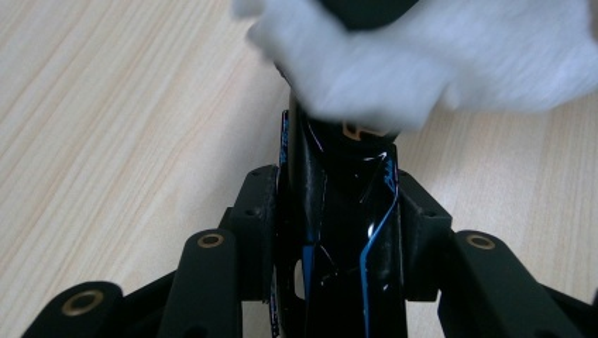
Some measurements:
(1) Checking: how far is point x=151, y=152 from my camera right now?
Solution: About 15.5 centimeters from the camera.
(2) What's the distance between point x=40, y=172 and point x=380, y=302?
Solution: About 17.8 centimeters apart.
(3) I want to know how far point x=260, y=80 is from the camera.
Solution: Depth: 16.0 centimeters.
